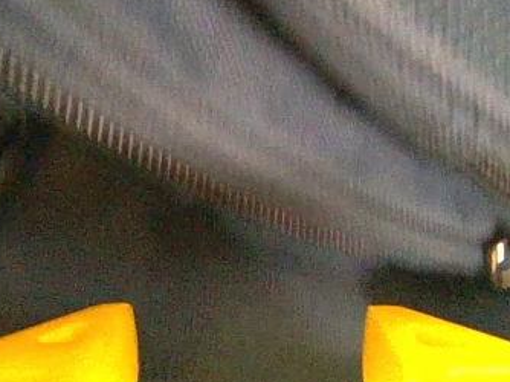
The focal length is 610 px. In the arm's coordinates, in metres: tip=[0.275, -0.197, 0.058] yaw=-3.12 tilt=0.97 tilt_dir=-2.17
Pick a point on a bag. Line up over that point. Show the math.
Bag: at (252, 42)
Spot straight below the gripper: (229, 331)
Error right in the image ≈ -0.019 m, ignoring height (the point only appears right of the landing spot because of the viewpoint)
Error up in the image ≈ 0.036 m
Image right, in the arm's axes = (cos(yaw), sin(yaw)) = (cos(-3.12), sin(-3.12)) = (-1.000, -0.022)
Image up, in the arm's axes = (-sin(yaw), cos(yaw)) = (0.022, -1.000)
Move = error right · image right + error up · image up = -0.019 · (-1.000, -0.022) + 0.036 · (0.022, -1.000) = (0.020, -0.036) m
New position = tip + move = (0.275, -0.197) + (0.020, -0.036) = (0.295, -0.233) m
Length of the move = √(0.020² + (-0.036)²) = 0.041 m
Already lined up (within 0.02 m)? 0.041 ≥ 0.02, so no
